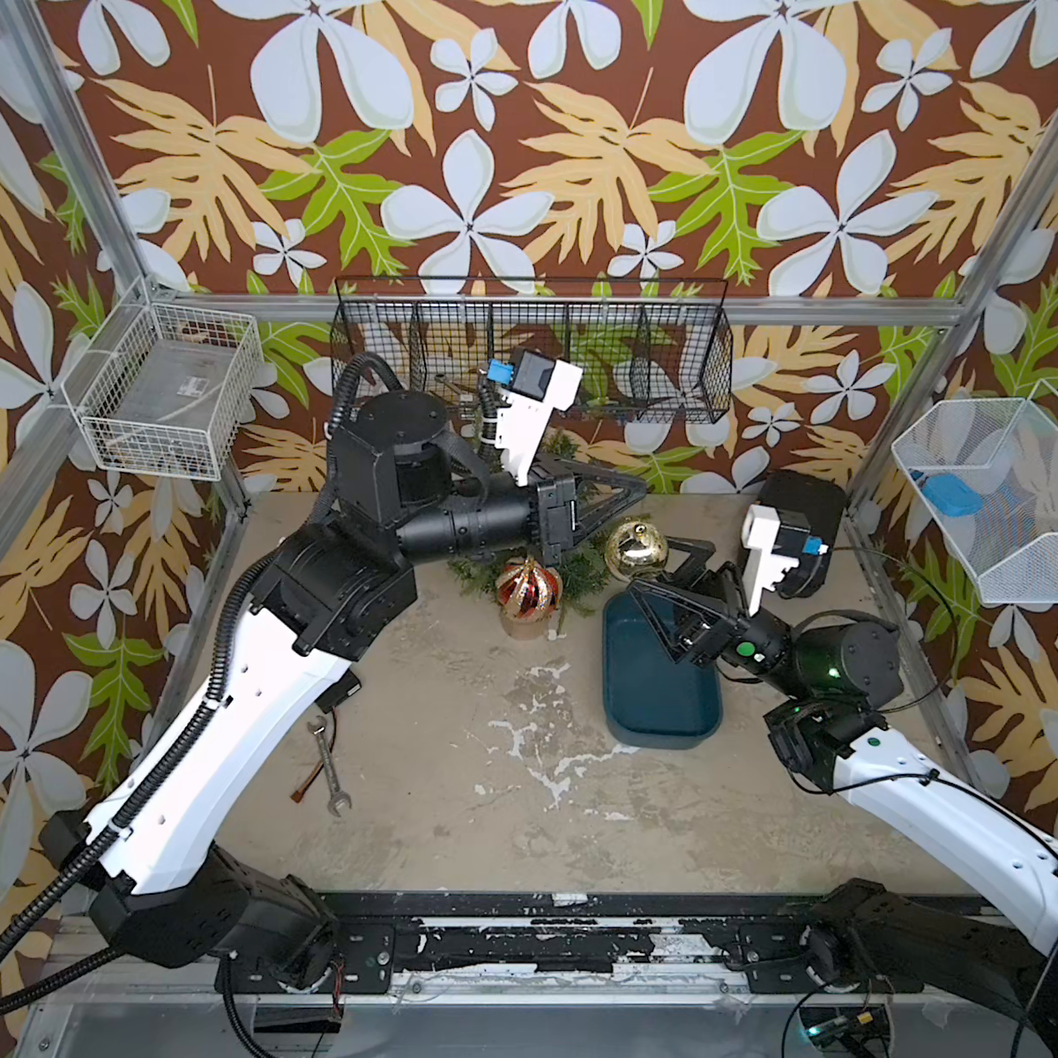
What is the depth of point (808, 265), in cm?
92.1
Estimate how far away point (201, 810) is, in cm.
39.6
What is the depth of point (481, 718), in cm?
95.5
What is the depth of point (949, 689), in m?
1.01
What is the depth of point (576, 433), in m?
1.16
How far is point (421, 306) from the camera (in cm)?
93.0
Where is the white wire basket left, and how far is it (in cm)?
(168, 390), 87.4 cm
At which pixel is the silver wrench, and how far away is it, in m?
(316, 725), 0.939 m
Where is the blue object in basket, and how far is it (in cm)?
(950, 492), 88.0 cm
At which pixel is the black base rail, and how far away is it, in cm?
(584, 941), 77.4 cm
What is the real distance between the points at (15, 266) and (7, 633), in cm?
40.2
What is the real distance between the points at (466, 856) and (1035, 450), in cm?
90.7
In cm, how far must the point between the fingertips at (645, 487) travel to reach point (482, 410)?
14.2
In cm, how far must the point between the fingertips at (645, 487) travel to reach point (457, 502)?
15.2
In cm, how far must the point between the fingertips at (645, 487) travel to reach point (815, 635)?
19.9
